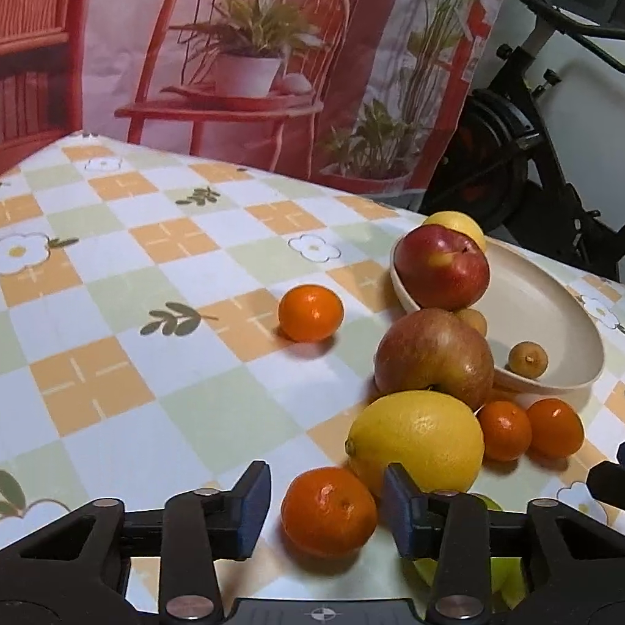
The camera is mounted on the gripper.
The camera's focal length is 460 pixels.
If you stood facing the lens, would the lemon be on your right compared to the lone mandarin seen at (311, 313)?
no

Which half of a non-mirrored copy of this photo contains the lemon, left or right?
right

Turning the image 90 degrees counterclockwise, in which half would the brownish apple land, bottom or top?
top

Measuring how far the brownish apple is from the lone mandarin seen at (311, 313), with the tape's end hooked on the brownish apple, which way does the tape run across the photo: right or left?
left

